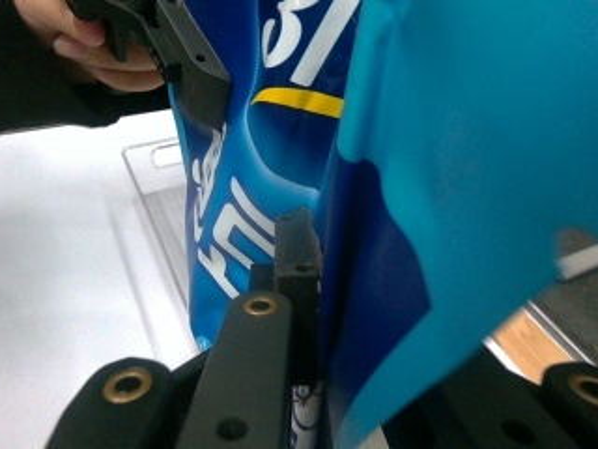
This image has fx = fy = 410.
### Which is farther from the spot the photo was taken from, pixel (23,32) or pixel (2,182)? Return JSON.
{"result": "pixel (2,182)"}

### Tell me the distance from the viewpoint to pixel (301,229). Use mm. A rough figure will do. Return JSON.
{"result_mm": 98}

### Work out how far pixel (159,244) is from the camera's viewpoint. Use mm. A rough figure will do. Return JSON.
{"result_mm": 479}

### Out of pixel (357,313) and pixel (176,180), which one is the farther away? Return JSON.
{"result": "pixel (176,180)"}

